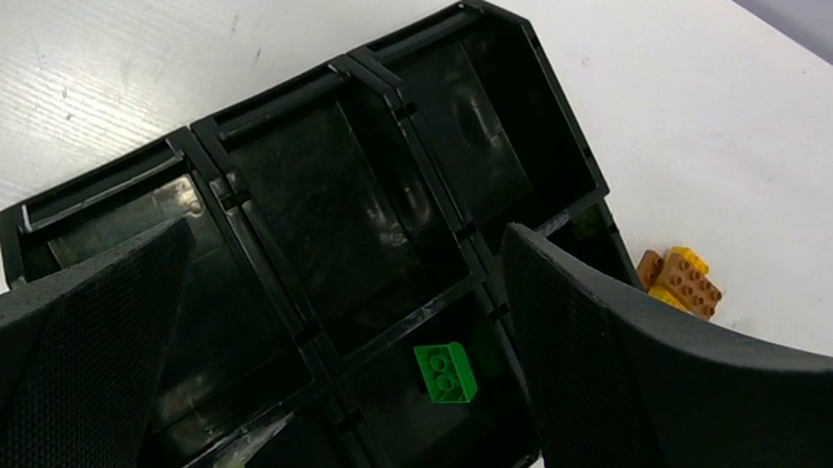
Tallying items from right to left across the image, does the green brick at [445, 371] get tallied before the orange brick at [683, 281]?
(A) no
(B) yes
A
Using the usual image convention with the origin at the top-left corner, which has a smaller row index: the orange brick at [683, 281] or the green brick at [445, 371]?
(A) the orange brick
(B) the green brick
A
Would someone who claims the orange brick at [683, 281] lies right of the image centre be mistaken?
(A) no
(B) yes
A
